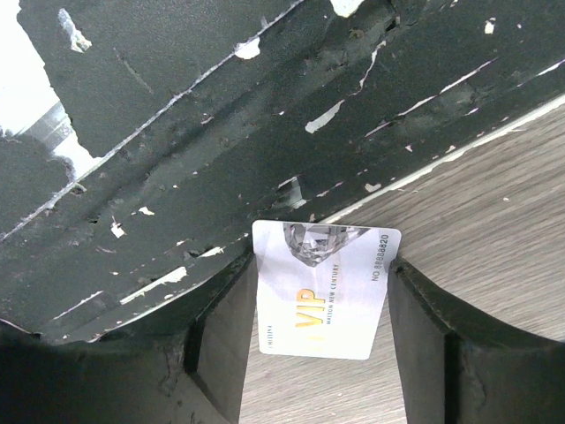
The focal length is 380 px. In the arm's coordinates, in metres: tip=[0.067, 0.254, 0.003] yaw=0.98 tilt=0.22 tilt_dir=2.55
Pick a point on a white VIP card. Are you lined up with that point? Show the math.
White VIP card: at (322, 262)
Where the gripper would land: (322, 263)
Offset right in the image ≈ 0.000 m
Offset up in the image ≈ 0.001 m
Image right, in the arm's axes = (cos(yaw), sin(yaw)) = (cos(0.98), sin(0.98)) = (0.557, 0.830)
Image up, in the arm's axes = (-sin(yaw), cos(yaw)) = (-0.830, 0.557)
Move = offset right × image right + offset up × image up = 0.000 × (0.557, 0.830) + 0.001 × (-0.830, 0.557) = (-0.001, 0.001) m
Goal = tip + move = (0.067, 0.254) + (-0.001, 0.001) = (0.066, 0.255) m
Length of the move = √((-0.001)² + 0.001²) = 0.001 m
Lined up (within 0.02 m)? 0.001 < 0.02, so yes
